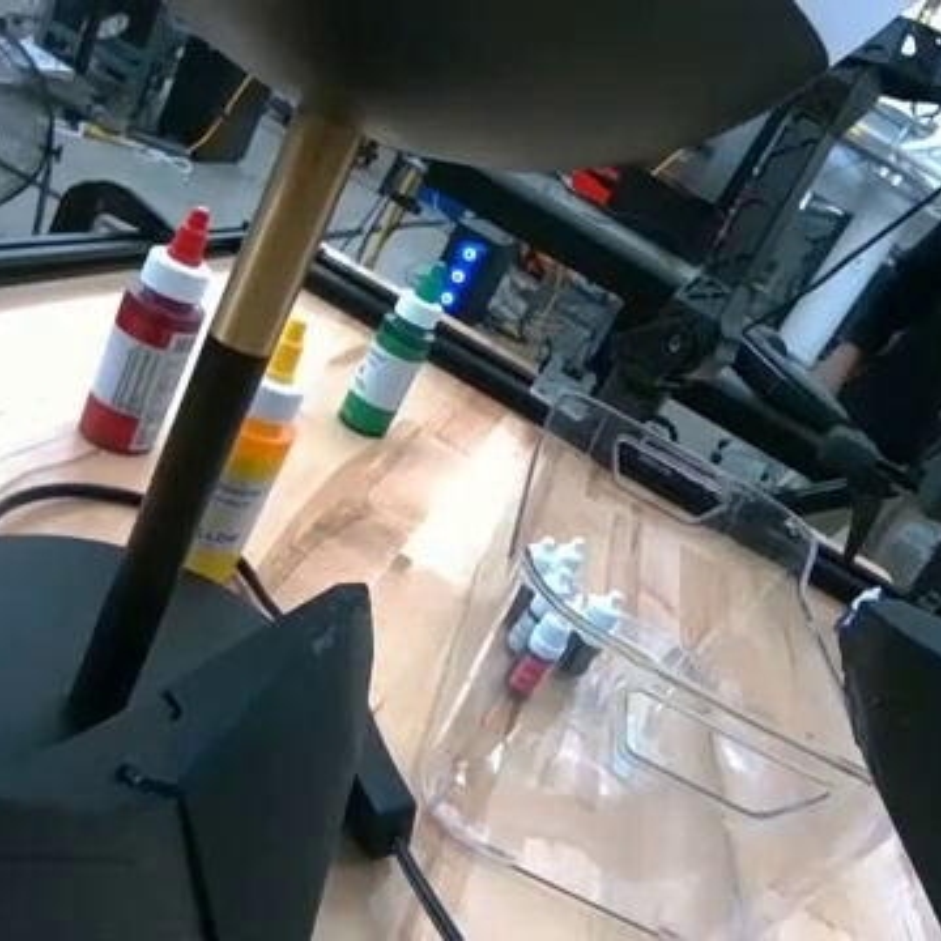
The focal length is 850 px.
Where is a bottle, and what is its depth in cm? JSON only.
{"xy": [158, 314], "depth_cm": 39.0}
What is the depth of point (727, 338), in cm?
70.5
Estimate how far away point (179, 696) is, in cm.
7.2
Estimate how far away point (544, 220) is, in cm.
91.3
